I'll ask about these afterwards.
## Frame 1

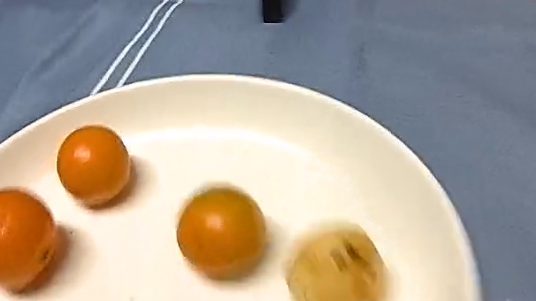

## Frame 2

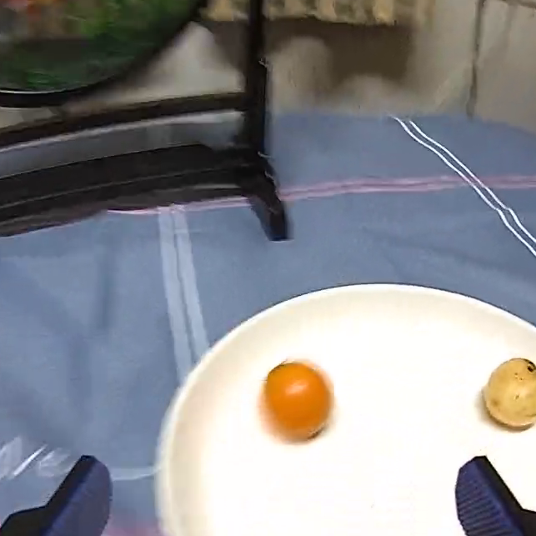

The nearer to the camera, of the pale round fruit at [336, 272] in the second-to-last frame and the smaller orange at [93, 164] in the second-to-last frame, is the pale round fruit.
